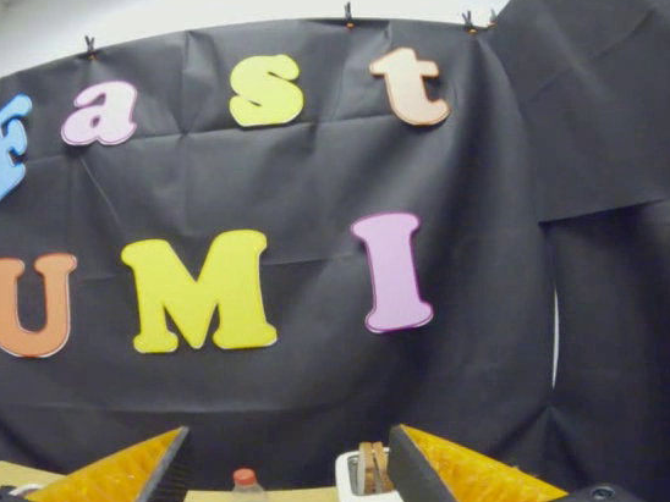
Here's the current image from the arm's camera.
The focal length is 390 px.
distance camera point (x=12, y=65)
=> 954 mm.
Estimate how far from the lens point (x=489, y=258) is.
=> 896 mm.
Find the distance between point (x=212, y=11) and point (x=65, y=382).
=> 1329 mm.
